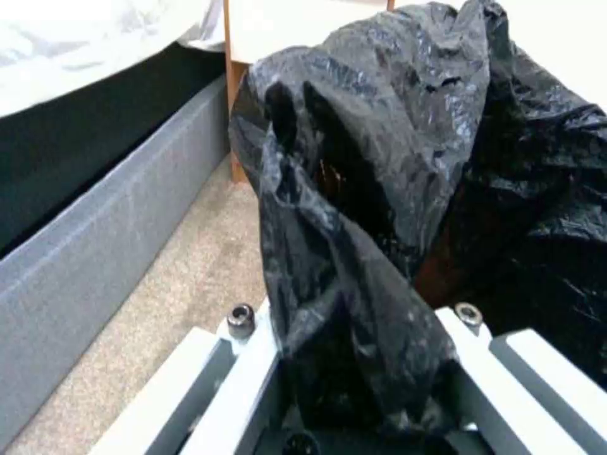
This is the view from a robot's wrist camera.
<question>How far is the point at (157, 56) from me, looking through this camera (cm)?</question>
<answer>Depth: 67.1 cm.</answer>
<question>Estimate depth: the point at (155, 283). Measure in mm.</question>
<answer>Its depth is about 671 mm.</answer>
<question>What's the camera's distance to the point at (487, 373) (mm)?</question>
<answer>It's 76 mm away.</answer>
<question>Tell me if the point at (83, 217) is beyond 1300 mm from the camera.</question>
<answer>Nope</answer>
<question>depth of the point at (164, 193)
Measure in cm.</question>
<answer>It's 71.0 cm away.</answer>
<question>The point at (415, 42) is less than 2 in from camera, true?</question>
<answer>Nope</answer>
